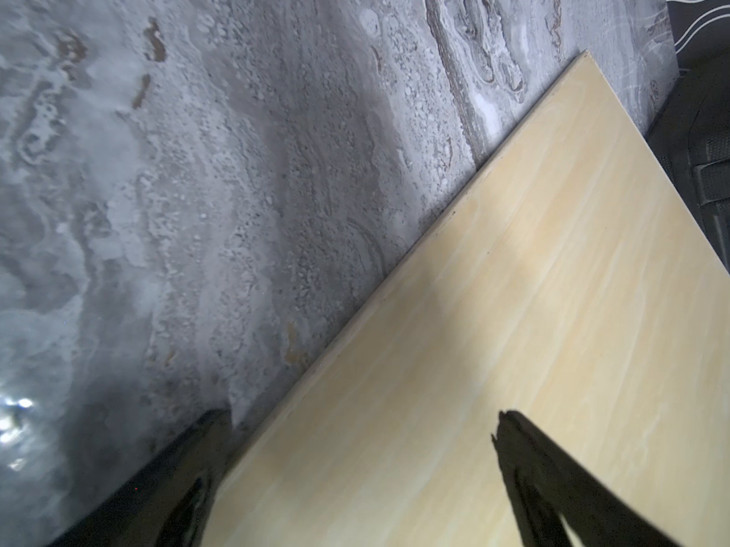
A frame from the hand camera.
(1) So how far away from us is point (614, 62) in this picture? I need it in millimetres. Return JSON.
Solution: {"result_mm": 214}
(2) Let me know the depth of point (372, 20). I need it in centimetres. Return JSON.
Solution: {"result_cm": 11.7}
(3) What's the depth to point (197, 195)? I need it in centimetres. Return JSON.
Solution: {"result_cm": 9.0}
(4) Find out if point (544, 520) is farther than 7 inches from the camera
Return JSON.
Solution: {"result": false}
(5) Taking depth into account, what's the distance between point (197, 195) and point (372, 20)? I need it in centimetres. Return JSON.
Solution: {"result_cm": 9.3}
